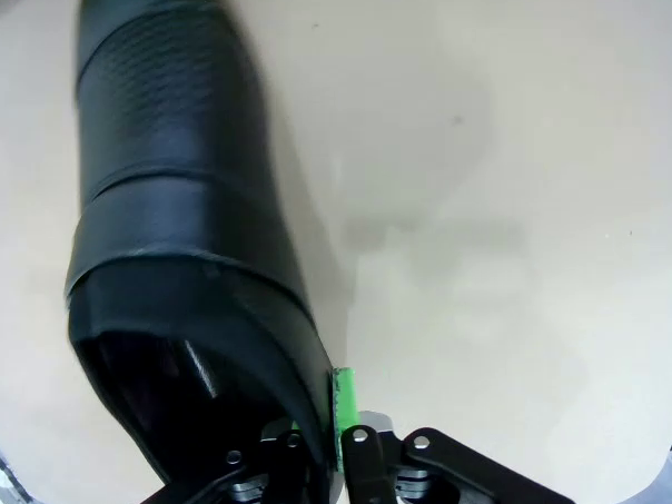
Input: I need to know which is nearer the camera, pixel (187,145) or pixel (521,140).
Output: Pixel (187,145)
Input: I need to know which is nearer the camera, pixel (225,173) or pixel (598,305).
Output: Pixel (225,173)
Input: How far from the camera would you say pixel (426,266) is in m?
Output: 0.180 m
